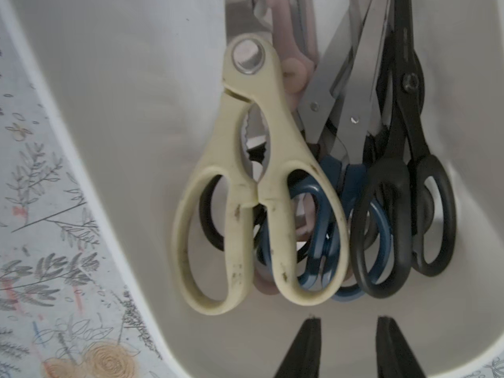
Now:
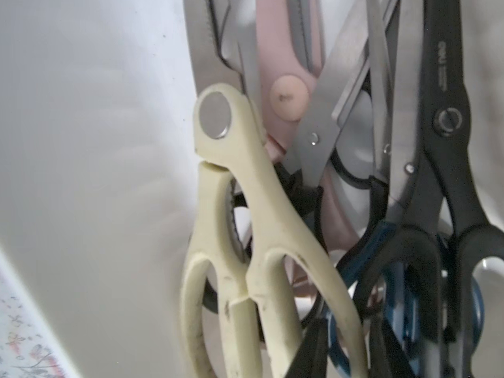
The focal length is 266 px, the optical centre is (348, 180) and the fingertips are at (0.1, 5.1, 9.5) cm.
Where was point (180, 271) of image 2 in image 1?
[183, 185]
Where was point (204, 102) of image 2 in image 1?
[237, 44]
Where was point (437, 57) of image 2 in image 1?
[403, 38]
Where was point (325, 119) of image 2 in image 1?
[324, 92]
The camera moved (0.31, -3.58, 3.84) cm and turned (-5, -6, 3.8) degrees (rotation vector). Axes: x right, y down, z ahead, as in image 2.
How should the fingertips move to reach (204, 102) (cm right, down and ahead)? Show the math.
In image 1: (237, 44)
Lens distortion: small, but non-square pixels can throw off triangulation
Estimated depth ≈ 8.5 cm
Right of the camera ≈ -4.6 cm
Down from the camera ≈ -2.3 cm
Offset = (right, down, depth) - fingertips = (-4.6, -2.3, 8.5) - (0.1, 5.1, 9.5) = (-4.7, -7.4, -1.0) cm
Between the fingers? no
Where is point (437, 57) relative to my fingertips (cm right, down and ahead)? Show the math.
In image 1: (403, 38)
Lens distortion: small, but non-square pixels can throw off triangulation
Estimated depth ≈ 9.2 cm
Right of the camera ≈ 3.1 cm
Down from the camera ≈ -4.0 cm
Offset = (right, down, depth) - fingertips = (3.1, -4.0, 9.2) - (0.1, 5.1, 9.5) = (3.0, -9.1, -0.3) cm
Between the fingers? no
